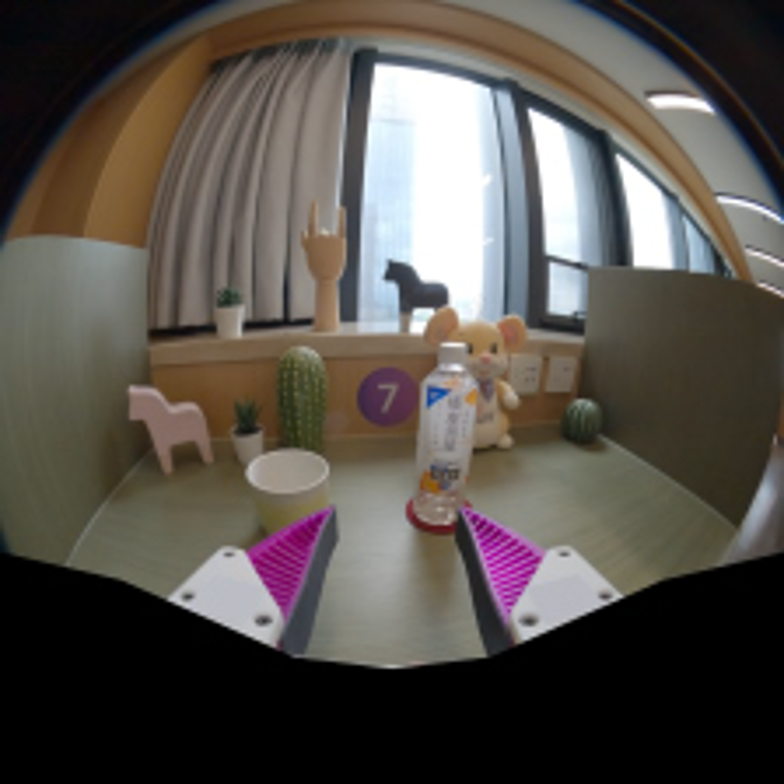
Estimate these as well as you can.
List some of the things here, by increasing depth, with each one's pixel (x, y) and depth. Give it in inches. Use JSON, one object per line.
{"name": "clear plastic bottle", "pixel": [446, 421], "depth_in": 12.1}
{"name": "white cup", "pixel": [288, 484], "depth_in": 14.1}
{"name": "pink horse figurine", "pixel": [169, 425], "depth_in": 15.7}
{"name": "green cactus", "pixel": [302, 386], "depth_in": 18.4}
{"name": "small potted succulent", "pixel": [246, 428], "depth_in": 18.5}
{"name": "small potted succulent", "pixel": [229, 313], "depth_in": 19.7}
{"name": "mouse plush toy", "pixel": [488, 344], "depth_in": 19.9}
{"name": "round green cactus", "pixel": [582, 418], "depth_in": 21.8}
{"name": "wooden hand model", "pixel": [327, 253], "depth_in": 22.8}
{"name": "black horse figurine", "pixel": [414, 292], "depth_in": 24.2}

